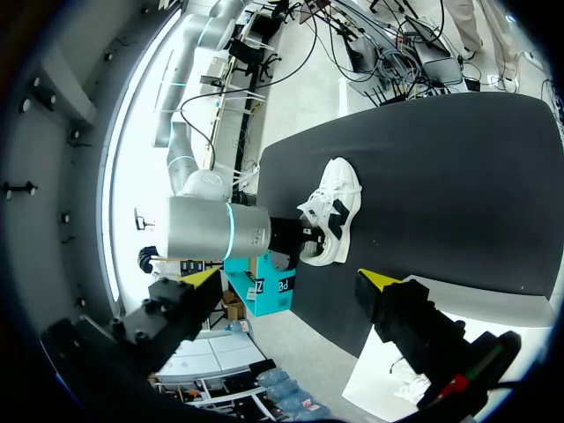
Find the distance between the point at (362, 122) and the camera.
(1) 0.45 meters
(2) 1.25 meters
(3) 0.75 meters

1

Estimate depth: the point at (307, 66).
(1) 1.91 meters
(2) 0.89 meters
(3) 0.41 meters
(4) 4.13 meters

1

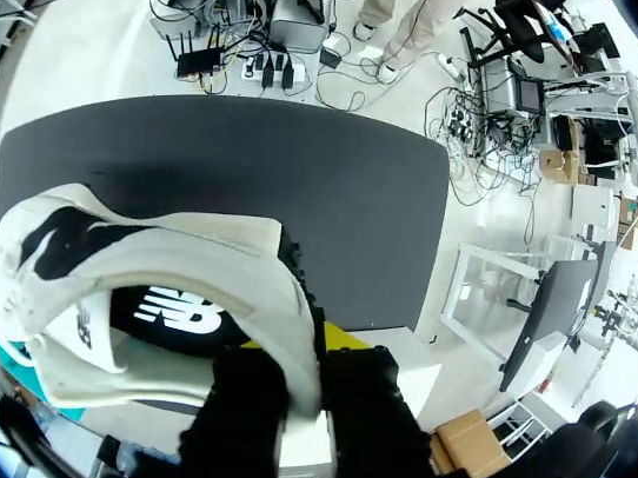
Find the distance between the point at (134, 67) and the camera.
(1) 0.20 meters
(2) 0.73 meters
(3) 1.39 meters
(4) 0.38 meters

2

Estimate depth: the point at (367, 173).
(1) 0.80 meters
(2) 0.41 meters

2

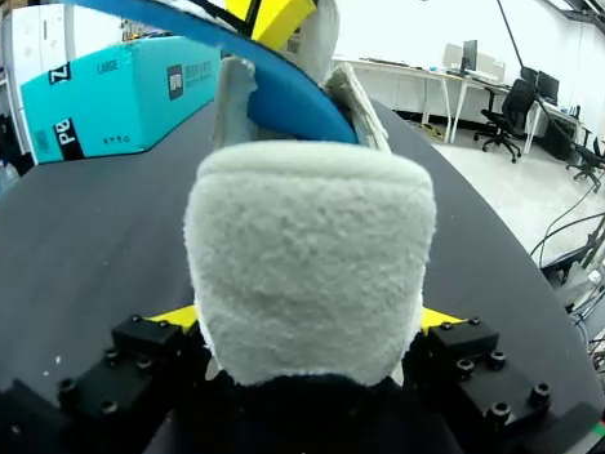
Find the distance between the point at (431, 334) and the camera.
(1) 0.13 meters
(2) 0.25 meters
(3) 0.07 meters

3

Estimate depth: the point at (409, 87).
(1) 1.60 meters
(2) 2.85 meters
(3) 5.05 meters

2

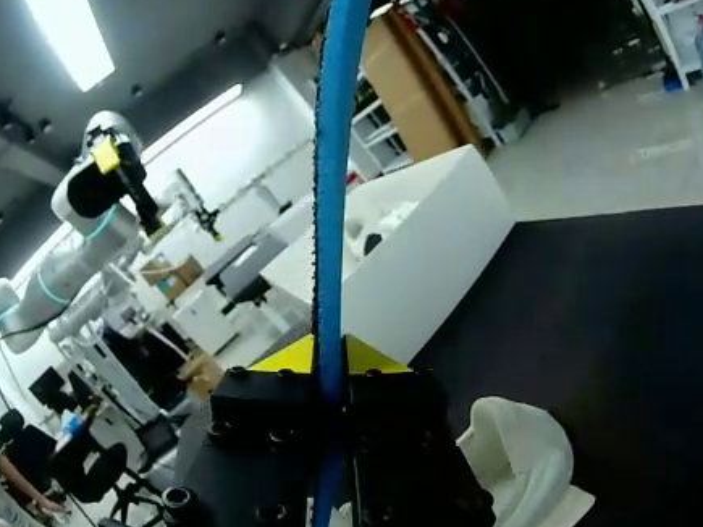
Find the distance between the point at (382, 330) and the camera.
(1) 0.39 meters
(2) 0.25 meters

1

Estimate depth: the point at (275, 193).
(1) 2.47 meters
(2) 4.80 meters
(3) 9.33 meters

2

